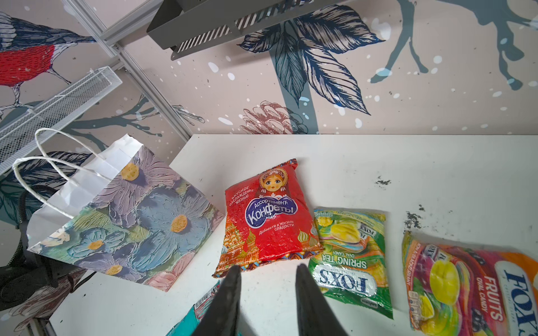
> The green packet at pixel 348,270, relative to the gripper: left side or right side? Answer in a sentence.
Relative to the end effector, the green packet at pixel 348,270 falls on the right.
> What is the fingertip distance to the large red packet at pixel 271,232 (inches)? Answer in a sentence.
The separation between the fingertips and the large red packet at pixel 271,232 measures 11.4 in.
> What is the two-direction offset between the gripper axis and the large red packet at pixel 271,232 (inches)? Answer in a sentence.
The alignment correction needed for the large red packet at pixel 271,232 in the gripper's frame is 0.3 in to the right and 7.5 in down.
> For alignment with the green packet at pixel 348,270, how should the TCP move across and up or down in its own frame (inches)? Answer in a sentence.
The alignment correction needed for the green packet at pixel 348,270 in the gripper's own frame is 5.3 in to the right and 7.8 in down.
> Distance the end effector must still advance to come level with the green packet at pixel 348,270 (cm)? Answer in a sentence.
Along the tool axis, the green packet at pixel 348,270 sits beyond the tool tip by 14.8 cm.
